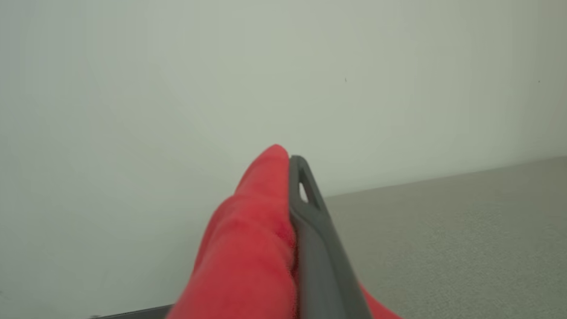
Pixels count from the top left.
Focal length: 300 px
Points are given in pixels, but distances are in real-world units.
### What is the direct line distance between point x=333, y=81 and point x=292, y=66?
8.5cm

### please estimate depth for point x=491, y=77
61.3cm

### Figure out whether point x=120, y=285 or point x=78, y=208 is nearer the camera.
Point x=78, y=208

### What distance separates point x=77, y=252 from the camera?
63.5cm

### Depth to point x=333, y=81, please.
57.1cm

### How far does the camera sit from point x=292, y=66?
54.8cm

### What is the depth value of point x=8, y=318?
67.2cm

